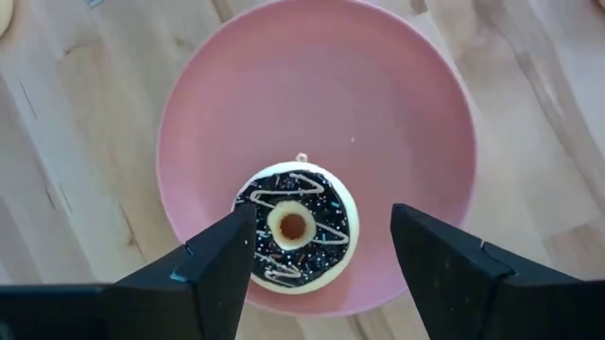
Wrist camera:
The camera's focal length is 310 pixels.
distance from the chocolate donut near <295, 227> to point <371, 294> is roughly 2.5 in
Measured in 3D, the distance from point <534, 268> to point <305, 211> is 5.4 in.
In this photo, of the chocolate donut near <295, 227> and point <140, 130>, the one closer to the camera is the chocolate donut near <295, 227>.
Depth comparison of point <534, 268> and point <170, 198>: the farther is point <170, 198>.
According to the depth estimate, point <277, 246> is 7.6 in from the camera.
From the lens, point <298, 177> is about 7.5 in away.
